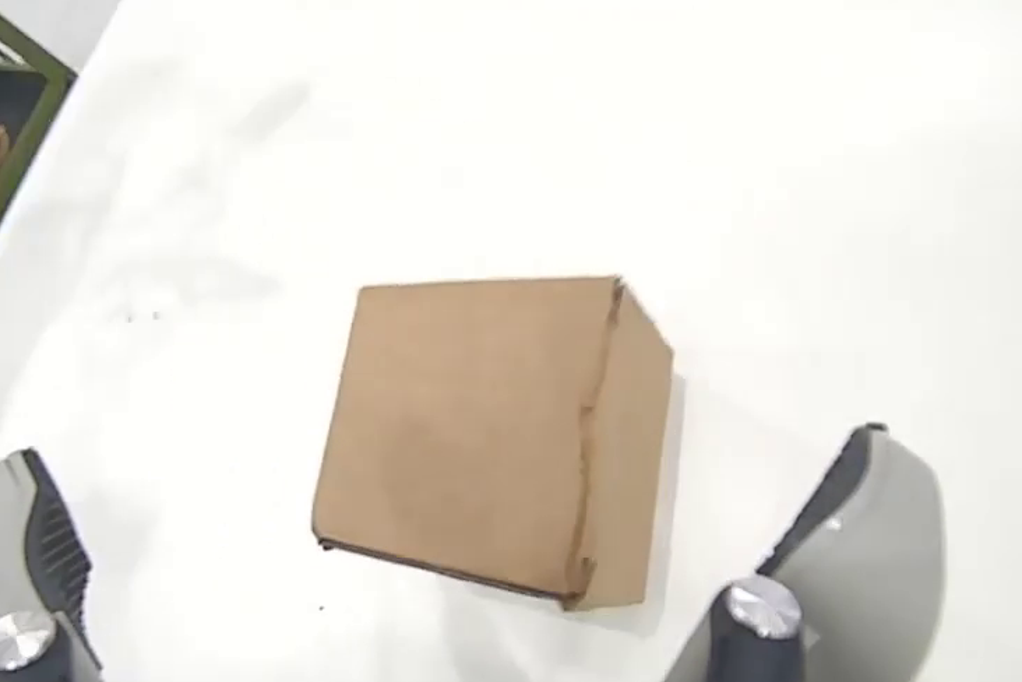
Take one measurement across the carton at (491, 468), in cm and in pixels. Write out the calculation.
Physical size ~ 8.3 cm
Opposite edges: (474, 581), (521, 279)
Size in pixels = sqrt((521 - 474)**2 + (581 - 279)**2) = 306 px
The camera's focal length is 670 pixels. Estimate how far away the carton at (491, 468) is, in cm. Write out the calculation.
Distance = focal length * physical size / size in pixels = 670 * 8.3 / 306 = 18.2 cm
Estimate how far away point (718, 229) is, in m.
0.24
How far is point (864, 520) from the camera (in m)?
0.08
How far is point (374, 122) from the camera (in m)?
0.34
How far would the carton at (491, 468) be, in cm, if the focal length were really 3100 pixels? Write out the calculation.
Distance = focal length * physical size / size in pixels = 3100 * 8.3 / 306 = 84.1 cm
